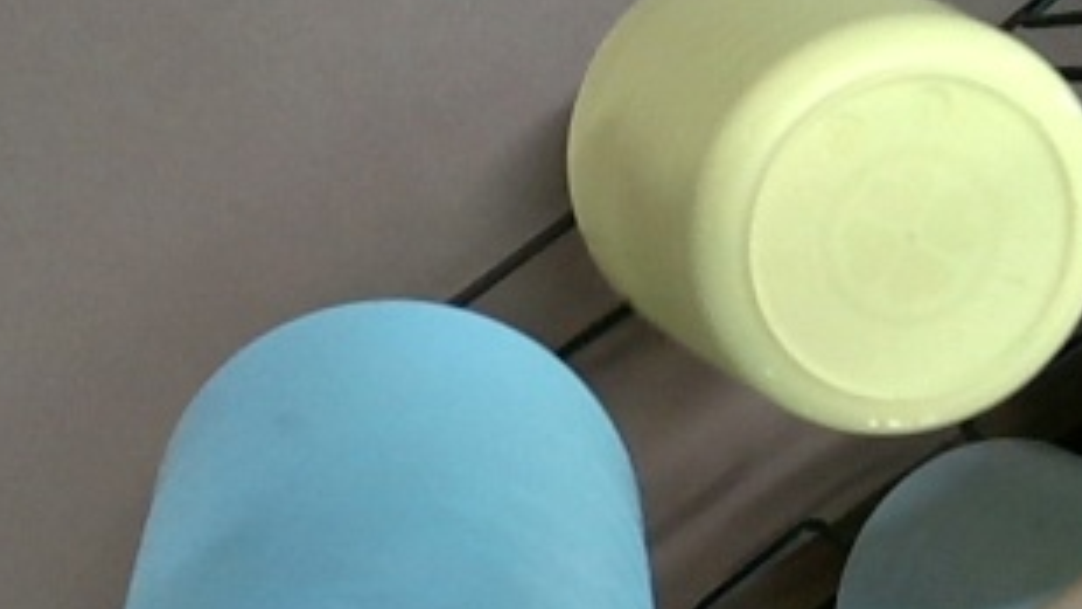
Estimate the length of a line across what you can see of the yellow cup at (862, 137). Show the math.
Real span ≈ 5.5 cm
Endpoints: (740, 381), (930, 2)
Span in the image = sqrt((930 - 740)^2 + (381 - 2)^2) = 424 px
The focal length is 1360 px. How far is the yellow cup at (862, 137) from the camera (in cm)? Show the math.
Distance = focal length * real span / span in the image = 1360 * 5.5 / 424 = 17.6 cm
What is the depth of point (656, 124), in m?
0.206
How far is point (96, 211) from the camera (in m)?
0.336
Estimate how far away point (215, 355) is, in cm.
34.5
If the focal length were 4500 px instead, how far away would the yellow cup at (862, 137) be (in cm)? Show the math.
Distance = focal length * real span / span in the image = 4500 * 5.5 / 424 = 58.4 cm
